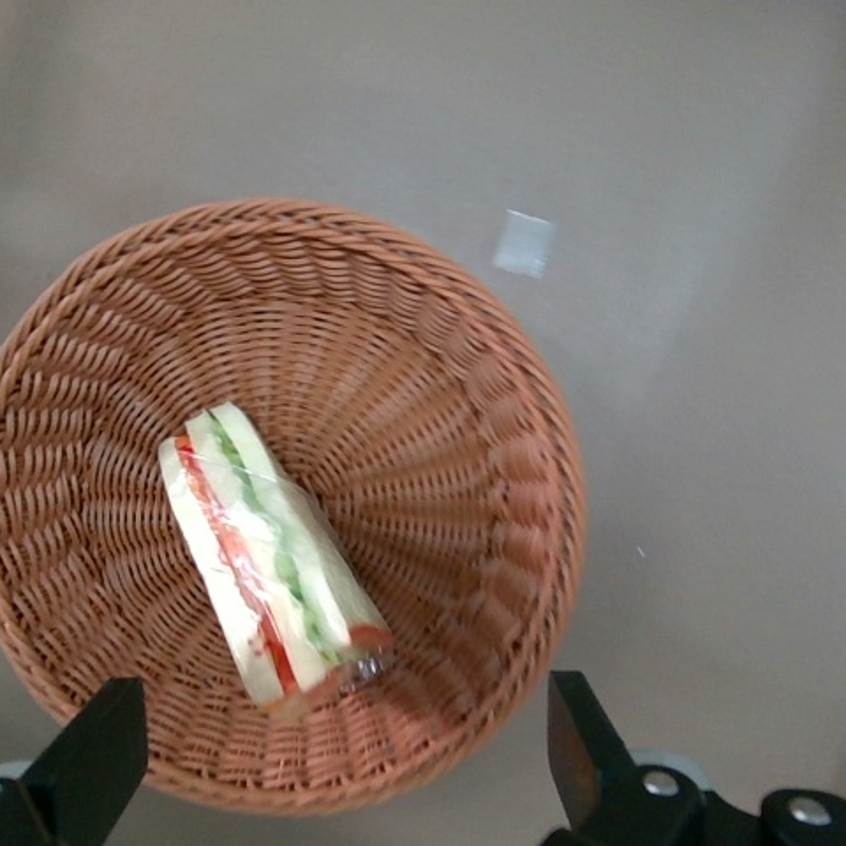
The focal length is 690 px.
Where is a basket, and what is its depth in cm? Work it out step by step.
Position in the image: (517, 404)
Endpoints: (16, 326), (534, 684)
Apparent span = sqrt((534 - 16)**2 + (684 - 326)**2) = 630 px
True span ~ 29.4 cm
Distance from the camera = focal length * true span / apparent span = 690 * 29.4 / 630 = 32.2 cm
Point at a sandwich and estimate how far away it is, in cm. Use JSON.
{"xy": [268, 559], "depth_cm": 28.3}
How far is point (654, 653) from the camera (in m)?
0.377
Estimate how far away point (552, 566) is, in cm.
31.6
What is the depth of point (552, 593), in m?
0.320
